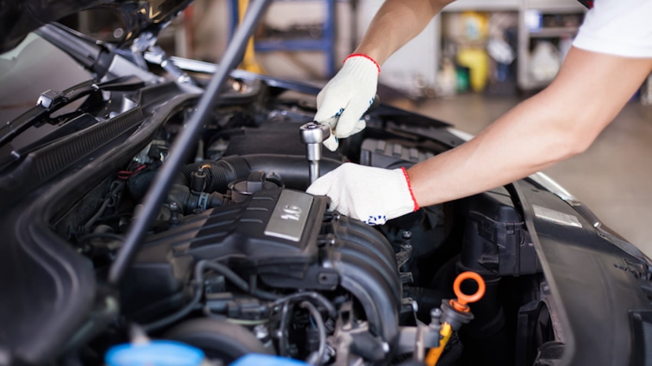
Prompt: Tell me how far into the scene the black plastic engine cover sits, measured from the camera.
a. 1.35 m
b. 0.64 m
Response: a

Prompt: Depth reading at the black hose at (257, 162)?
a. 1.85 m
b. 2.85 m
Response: a

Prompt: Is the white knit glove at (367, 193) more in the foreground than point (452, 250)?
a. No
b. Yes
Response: b

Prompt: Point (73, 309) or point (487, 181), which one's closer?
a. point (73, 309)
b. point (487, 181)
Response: a

